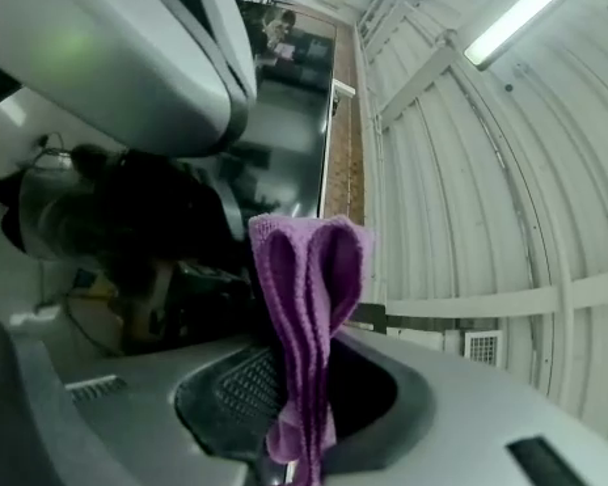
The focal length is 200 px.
What's the length of the vector from the purple cloth at (x=305, y=307) to the point at (x=406, y=172) in m? Roughly is fine. -> Close to 1.9 metres.
What's the length of the vector from the point at (x=378, y=119) to the point at (x=431, y=147) in m? Roughly is fine. -> Close to 0.7 metres.
What's the length of the vector from the point at (x=417, y=263) to the point at (x=399, y=260) in m? Roughly is fine. -> Close to 0.2 metres.
What's the length of the vector from the point at (x=346, y=304) to the point at (x=434, y=316) in m? Roughly is fine. -> Close to 1.1 metres.
Which of the two, the purple cloth at (x=305, y=307) or the point at (x=399, y=260), is further from the camera? -> The point at (x=399, y=260), it's more distant.
I need to know which is nearer the camera, the point at (x=378, y=119) or the point at (x=346, y=304). -> The point at (x=346, y=304) is nearer.
Distance from camera: which is greater, the point at (x=434, y=316) or the point at (x=431, y=147)? -> It would be the point at (x=431, y=147).
